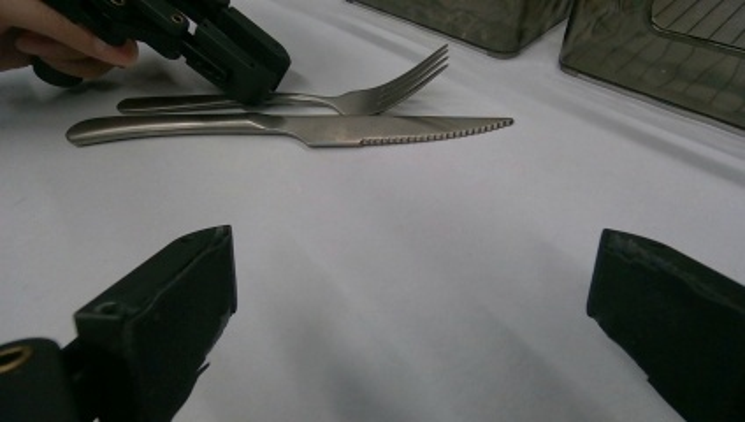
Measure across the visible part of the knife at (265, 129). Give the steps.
Physical size ≈ 22.2 cm
Opposite edges: (71, 128), (489, 131)
Size in the image = √((489 - 71)² + (131 - 128)²) = 418 px
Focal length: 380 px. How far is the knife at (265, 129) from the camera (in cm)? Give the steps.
Distance = focal length × physical size / size in the image = 380 × 22.2 / 418 = 20.2 cm
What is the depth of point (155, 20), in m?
0.170
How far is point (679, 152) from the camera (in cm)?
15.5
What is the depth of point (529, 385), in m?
0.108
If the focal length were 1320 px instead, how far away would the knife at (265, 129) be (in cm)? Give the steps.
Distance = focal length × physical size / size in the image = 1320 × 22.2 / 418 = 70.1 cm
